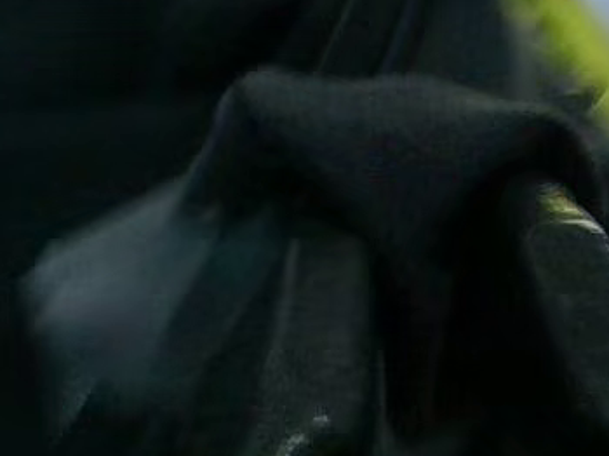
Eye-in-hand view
Give the depth of the surface at (239, 194) relative to the camera. Measure in mm. No need to be exact.
Answer:
86
Give the depth of the surface at (427, 227) relative to the camera. Measure in mm. No need to be exact.
Answer:
76
Give the depth of the surface at (305, 112) relative to the camera. Measure in mm. No need to be exact.
Answer:
78
Give the depth of the surface at (258, 86) relative to the camera. Measure in mm. No need to be exact.
Answer:
80
Give the depth of the surface at (387, 213) relative to the camera. Measure in mm. No need to be exact.
Answer:
75
